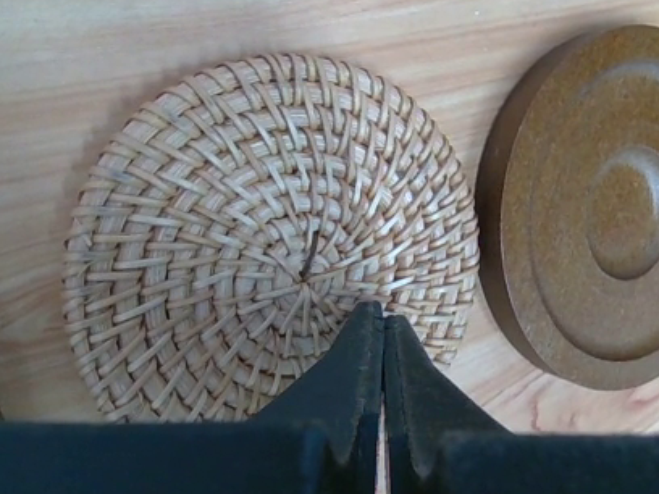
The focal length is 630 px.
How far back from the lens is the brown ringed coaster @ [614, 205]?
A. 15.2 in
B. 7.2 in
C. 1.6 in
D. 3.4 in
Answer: B. 7.2 in
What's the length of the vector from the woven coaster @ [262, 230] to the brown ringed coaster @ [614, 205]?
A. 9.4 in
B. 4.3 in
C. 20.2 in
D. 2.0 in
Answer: B. 4.3 in
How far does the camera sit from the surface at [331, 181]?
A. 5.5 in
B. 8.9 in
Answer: A. 5.5 in
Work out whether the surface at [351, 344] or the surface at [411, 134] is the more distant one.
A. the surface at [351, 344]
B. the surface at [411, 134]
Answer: B. the surface at [411, 134]
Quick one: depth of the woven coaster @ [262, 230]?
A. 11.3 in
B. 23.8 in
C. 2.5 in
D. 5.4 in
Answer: D. 5.4 in
